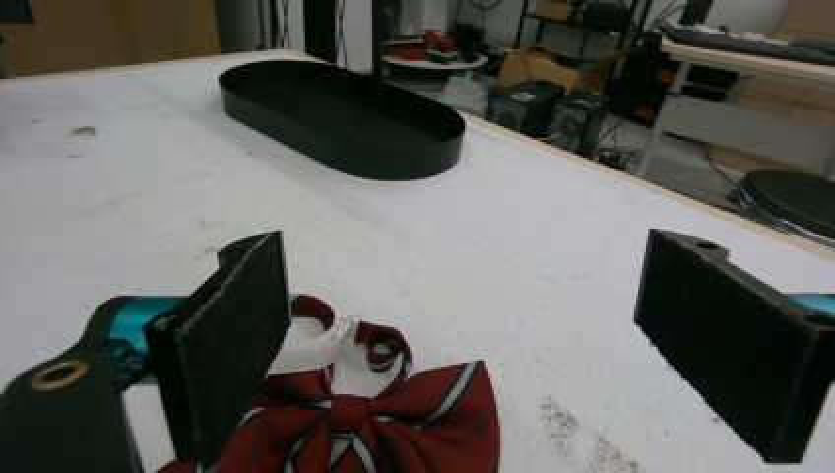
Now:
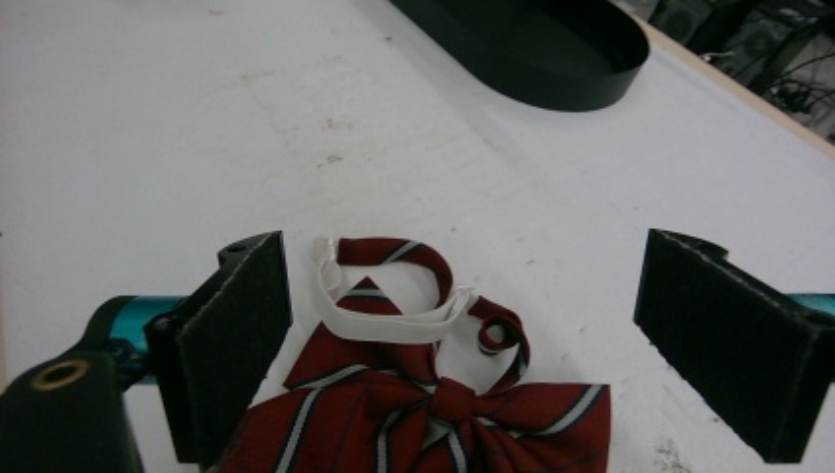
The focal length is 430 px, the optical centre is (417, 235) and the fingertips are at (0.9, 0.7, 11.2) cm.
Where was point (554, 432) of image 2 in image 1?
[445, 410]
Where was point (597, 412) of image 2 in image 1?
[478, 384]
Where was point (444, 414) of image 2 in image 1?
[344, 425]
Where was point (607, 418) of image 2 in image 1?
[489, 389]
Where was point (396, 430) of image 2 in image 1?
[302, 455]
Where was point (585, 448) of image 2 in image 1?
[476, 418]
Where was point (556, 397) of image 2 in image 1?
[439, 379]
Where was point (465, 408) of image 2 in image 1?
[362, 412]
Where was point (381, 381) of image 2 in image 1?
[278, 413]
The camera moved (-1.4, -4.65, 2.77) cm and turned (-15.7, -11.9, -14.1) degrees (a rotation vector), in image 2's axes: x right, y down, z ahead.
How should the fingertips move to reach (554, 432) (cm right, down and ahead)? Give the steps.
Match in image 1: (445, 410)
Lens distortion: small
Corrected for the turn = (445, 410) rotated by (15.7, 11.9, 14.1) degrees = (503, 299)
Shift in y = 299 − 432 = -133 px
Pixels from centre = 299 − 235 = 64 px
Depth = (focal length × move down − pixels from centre × move ahead) / shift = (430 × (-4.65) − 64 × 2.77) / (-133) = (-1999.5 − 177.28) / (-133) = -2176.78 / (-133) = 16.4 cm
Right of the camera = (x − centre x) × depth / focal length = (554 − 417) × 16.4 / 430 = 5.2 cm
Down from the camera = (y − centre y) × depth / focal length = (432 − 235) × 16.4 / 430 = 7.5 cm
From the fingertips = (right, down, depth) − fingertips = (5.2, 7.5, 16.4) − (0.9, 0.7, 11.2) = (4.3, 6.8, 5.2) cm
Would the fingertips close on that exact spot? no
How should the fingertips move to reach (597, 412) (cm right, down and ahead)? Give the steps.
Match in image 1: (478, 384)
Lens distortion: small
Corrected for the turn = (478, 384) rotated by (15.7, 11.9, 14.1) degrees = (542, 286)
Shift in y = 286 − 412 = -126 px
Pixels from centre = 286 − 235 = 51 px
Depth = (focal length × move down − pixels from centre × move ahead) / shift = (430 × (-4.65) − 51 × 2.77) / (-126) = (-1999.5 − 141.27) / (-126) = -2140.77 / (-126) = 17.0 cm
Right of the camera = (x − centre x) × depth / focal length = (597 − 417) × 17.0 / 430 = 7.1 cm
Down from the camera = (y − centre y) × depth / focal length = (412 − 235) × 17.0 / 430 = 7.0 cm
From the fingertips = (right, down, depth) − fingertips = (7.1, 7.0, 17.0) − (0.9, 0.7, 11.2) = (6.2, 6.3, 5.8) cm
Would the fingertips close on that exact spot? no
